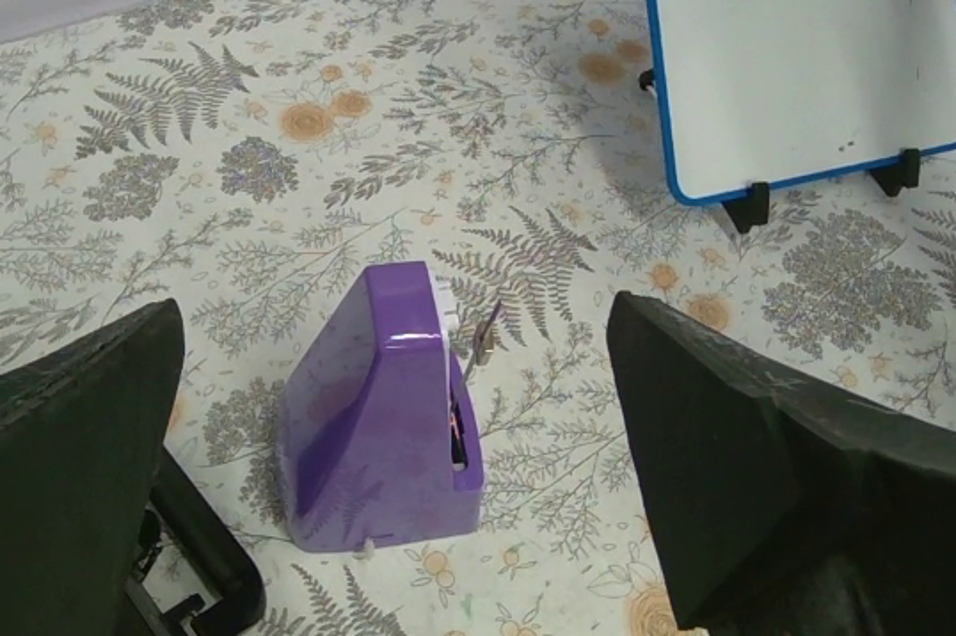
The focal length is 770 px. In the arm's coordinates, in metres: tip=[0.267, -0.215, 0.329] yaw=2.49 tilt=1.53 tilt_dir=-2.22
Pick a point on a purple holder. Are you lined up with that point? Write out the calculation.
Purple holder: pixel (377, 485)
Going straight down, the gripper lands at: (341, 617)
Error right in the image ≈ 0.011 m
Error up in the image ≈ 0.041 m
Image right, in the arm's axes = (cos(yaw), sin(yaw)) = (cos(2.49), sin(2.49)) = (-0.795, 0.606)
Image up, in the arm's axes = (-sin(yaw), cos(yaw)) = (-0.606, -0.795)
Move = error right × image right + error up × image up = 0.011 × (-0.795, 0.606) + 0.041 × (-0.606, -0.795) = (-0.034, -0.026) m
Goal = tip + move = (0.267, -0.215) + (-0.034, -0.026) = (0.233, -0.241) m
Length of the move = √((-0.034)² + (-0.026)²) = 0.043 m
Lined up (within 0.02 m)? 0.043 ≥ 0.02, so no
